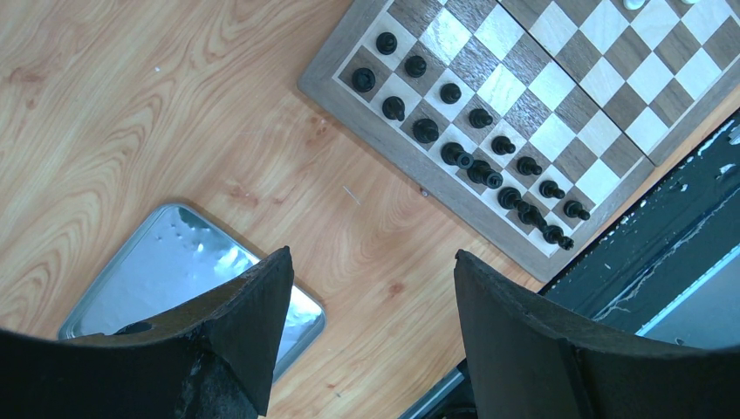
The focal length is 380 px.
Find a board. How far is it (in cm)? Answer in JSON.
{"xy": [479, 50], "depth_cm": 29.1}
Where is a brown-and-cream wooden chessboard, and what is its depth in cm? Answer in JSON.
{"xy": [597, 78], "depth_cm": 30.6}
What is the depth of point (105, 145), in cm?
30.9
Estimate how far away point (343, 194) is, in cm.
34.1
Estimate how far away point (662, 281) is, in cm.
39.7
